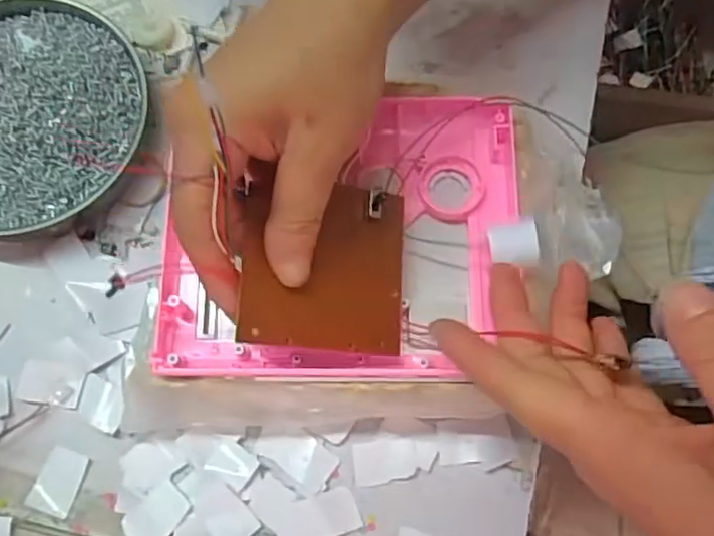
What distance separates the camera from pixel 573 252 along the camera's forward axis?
0.31m

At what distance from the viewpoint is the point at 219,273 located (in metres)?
0.25

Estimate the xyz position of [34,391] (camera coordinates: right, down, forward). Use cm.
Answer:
(-15.7, 6.0, 31.2)

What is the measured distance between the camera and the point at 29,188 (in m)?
0.34

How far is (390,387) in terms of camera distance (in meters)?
0.28

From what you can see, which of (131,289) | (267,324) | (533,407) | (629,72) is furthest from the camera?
(629,72)

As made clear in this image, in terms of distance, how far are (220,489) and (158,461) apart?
0.03 metres

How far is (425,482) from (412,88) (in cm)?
18.8

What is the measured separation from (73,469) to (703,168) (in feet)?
1.34

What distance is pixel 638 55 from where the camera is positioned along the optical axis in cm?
78.0

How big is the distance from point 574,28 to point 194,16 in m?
0.22

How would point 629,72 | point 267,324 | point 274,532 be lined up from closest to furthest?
point 267,324 → point 274,532 → point 629,72

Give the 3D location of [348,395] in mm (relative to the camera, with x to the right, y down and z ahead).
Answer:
(-4, 56, 282)

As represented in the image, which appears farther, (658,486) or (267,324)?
(267,324)

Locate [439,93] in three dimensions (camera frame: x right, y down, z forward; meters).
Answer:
(0.040, -0.084, 0.316)

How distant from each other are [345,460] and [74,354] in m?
0.14

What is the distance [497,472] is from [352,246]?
129 mm

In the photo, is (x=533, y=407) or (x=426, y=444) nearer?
(x=533, y=407)

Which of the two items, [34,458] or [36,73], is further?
[36,73]

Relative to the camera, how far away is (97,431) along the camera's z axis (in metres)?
0.31

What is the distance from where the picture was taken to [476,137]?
31.7 centimetres

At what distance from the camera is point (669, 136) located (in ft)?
1.51

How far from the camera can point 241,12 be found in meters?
0.38
